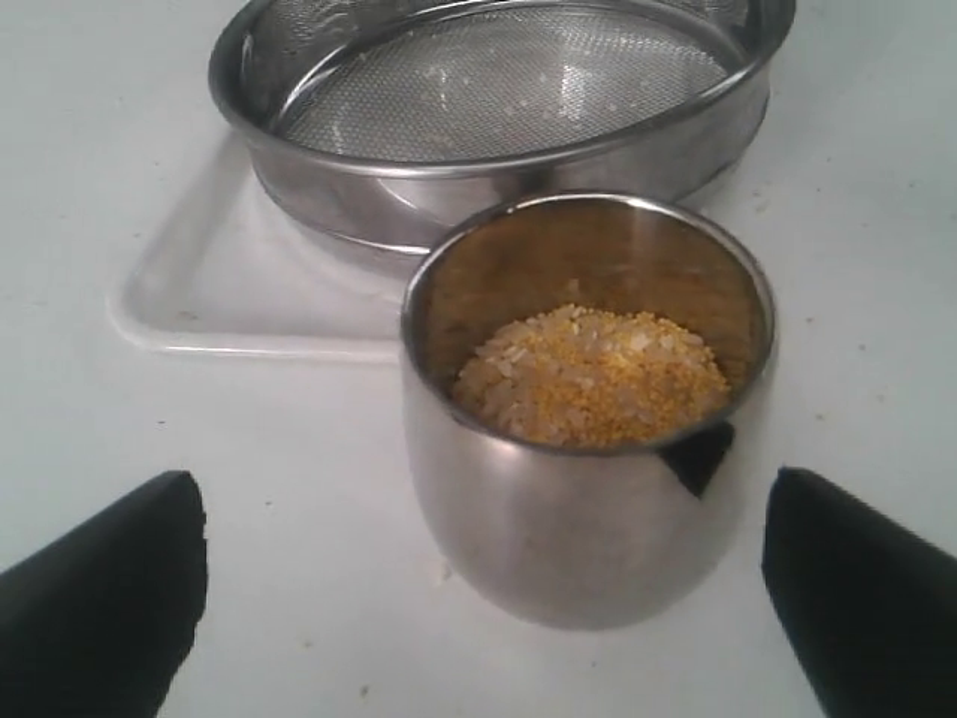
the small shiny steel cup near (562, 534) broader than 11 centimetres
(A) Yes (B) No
(B)
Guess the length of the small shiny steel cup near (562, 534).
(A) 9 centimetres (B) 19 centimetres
(A)
